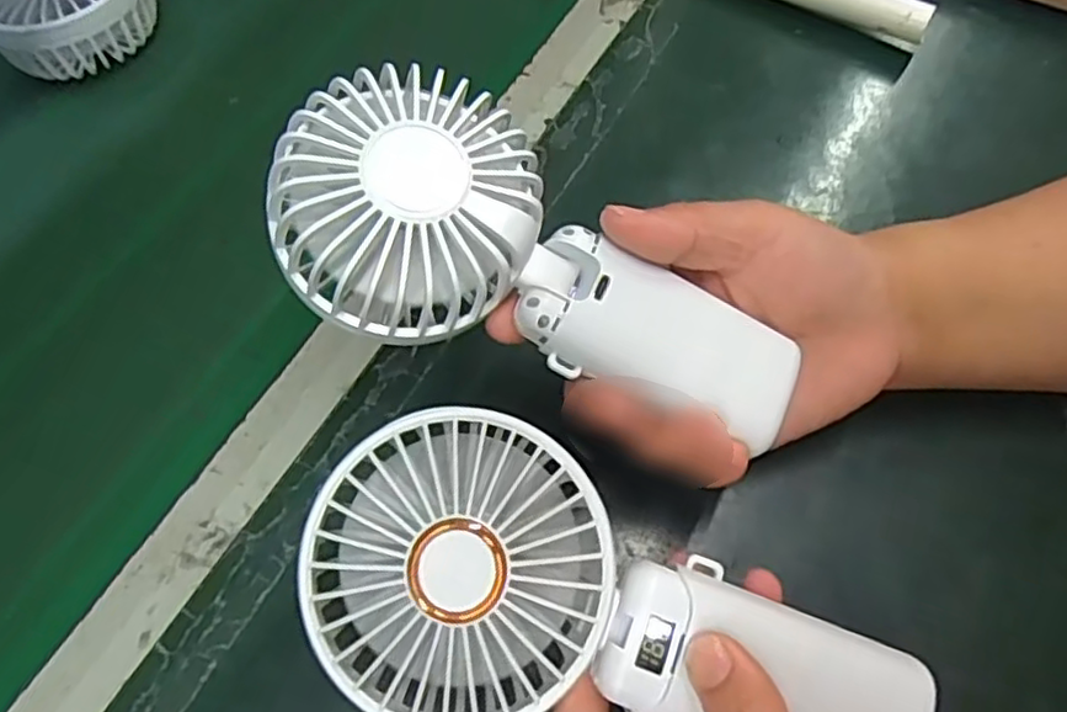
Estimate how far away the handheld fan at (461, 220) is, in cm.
25.8
